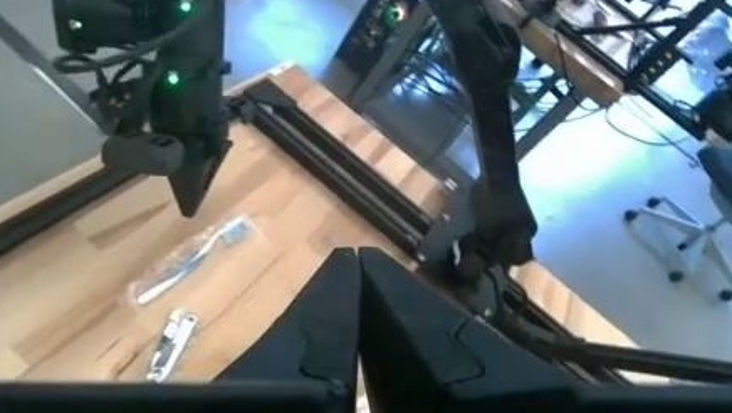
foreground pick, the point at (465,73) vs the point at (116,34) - The point at (116,34)
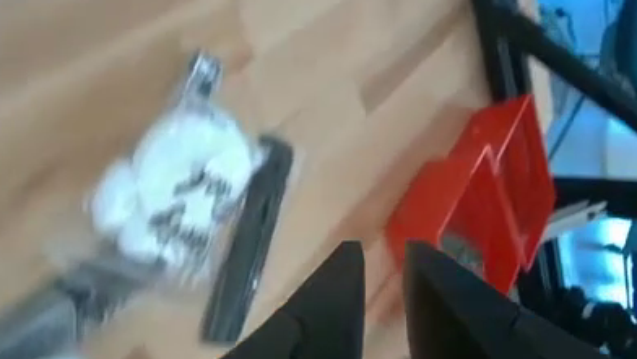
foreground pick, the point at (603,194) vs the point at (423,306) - The point at (423,306)
